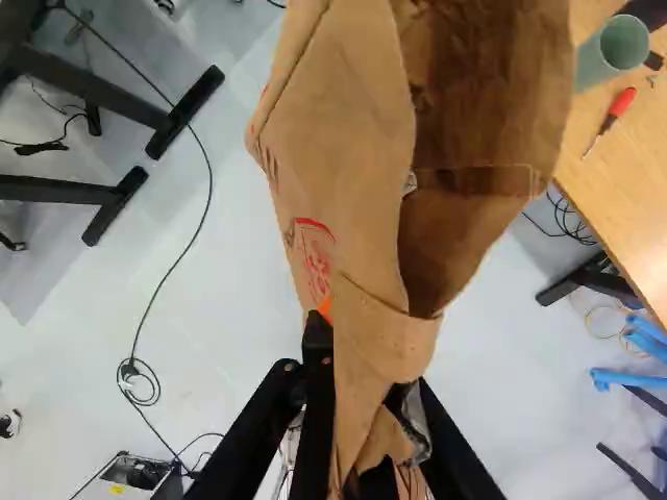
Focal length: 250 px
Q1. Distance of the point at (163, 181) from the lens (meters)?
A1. around 1.37 m

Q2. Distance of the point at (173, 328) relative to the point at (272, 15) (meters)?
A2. around 1.77 m

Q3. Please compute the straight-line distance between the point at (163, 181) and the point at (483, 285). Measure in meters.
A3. around 1.82 m

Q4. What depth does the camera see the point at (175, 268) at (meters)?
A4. around 1.43 m

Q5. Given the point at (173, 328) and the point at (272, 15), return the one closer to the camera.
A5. the point at (272, 15)

